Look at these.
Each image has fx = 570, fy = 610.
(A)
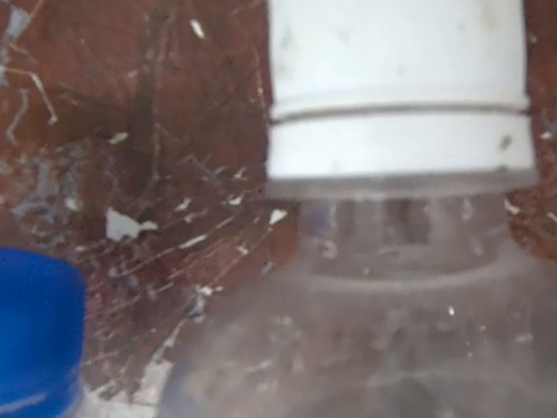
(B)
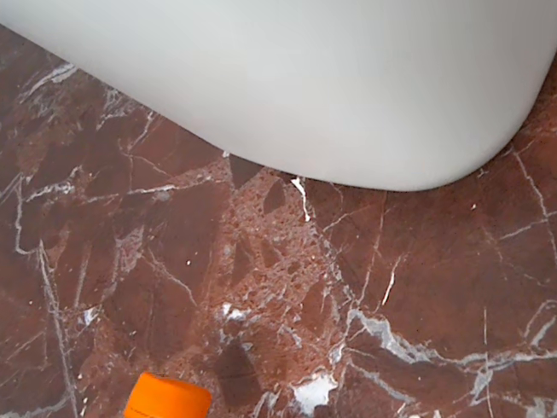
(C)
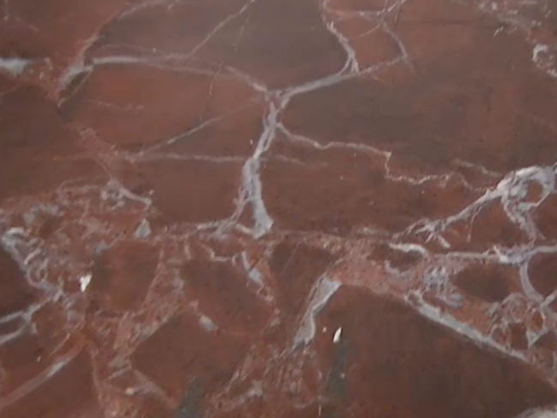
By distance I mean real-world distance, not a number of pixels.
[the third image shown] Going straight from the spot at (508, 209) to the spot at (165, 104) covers 17.5 centimetres.
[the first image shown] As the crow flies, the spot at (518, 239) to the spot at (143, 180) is 6.9 centimetres.
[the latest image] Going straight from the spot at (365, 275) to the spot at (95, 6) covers 22.2 centimetres.
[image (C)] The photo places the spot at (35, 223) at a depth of 27.4 centimetres.
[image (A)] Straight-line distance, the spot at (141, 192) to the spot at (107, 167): 0.7 centimetres.
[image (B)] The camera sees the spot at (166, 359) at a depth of 31.7 centimetres.
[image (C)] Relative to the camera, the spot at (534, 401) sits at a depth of 20.1 centimetres.
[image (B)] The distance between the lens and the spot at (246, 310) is 29.3 centimetres.
